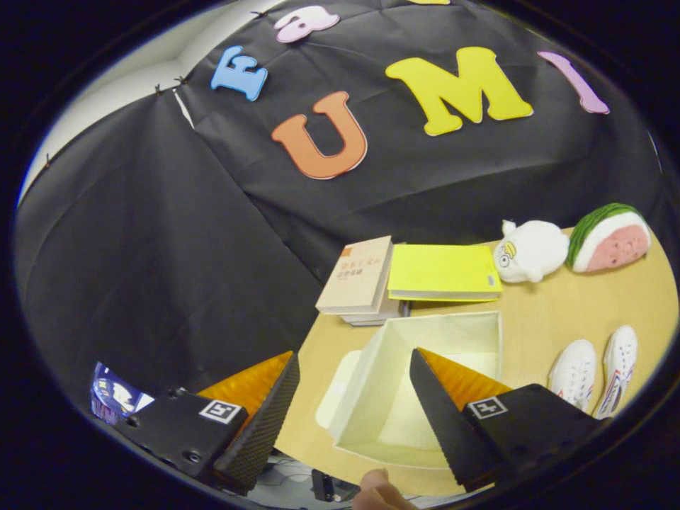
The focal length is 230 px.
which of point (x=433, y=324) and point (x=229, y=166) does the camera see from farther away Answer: Point (x=229, y=166) lies farther out.
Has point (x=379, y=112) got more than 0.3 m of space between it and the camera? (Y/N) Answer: Y
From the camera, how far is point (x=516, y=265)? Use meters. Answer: Roughly 0.402 m from the viewpoint.
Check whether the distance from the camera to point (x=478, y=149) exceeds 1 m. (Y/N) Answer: N
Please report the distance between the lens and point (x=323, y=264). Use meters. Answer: I'd say 1.048 m.
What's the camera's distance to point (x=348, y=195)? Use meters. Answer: Depth: 0.795 m.
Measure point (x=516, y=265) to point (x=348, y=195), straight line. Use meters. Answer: That's roughly 0.602 m.
